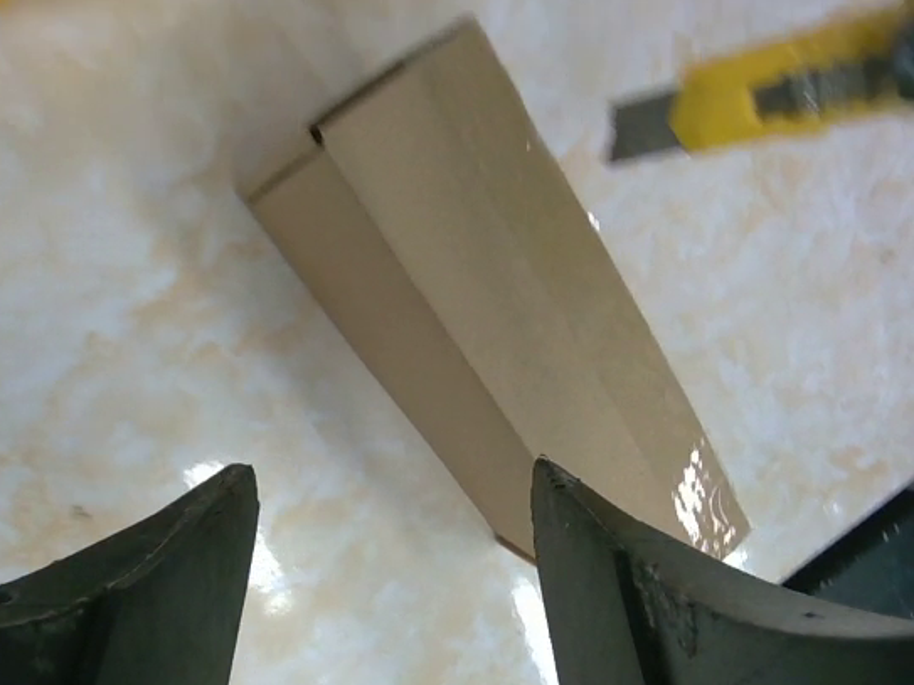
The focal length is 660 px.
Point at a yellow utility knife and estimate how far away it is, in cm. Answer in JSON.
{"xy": [847, 69], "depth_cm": 12.9}
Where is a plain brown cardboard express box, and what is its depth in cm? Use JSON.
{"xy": [425, 212], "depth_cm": 15.6}
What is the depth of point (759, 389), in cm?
33.6
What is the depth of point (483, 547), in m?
0.29
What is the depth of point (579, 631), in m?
0.11
